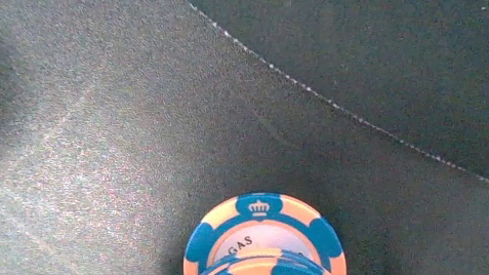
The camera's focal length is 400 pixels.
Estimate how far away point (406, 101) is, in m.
0.087
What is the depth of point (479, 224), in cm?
9.5
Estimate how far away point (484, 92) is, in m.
0.085
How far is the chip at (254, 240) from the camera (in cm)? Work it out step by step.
True size ≈ 3.6 cm
Edges: (189, 242), (339, 239)
Apparent size = √((339 - 189)² + (242 - 239)²) = 150 px
Distance = focal length · true size / apparent size = 400 · 3.6 / 150 = 9.6 cm
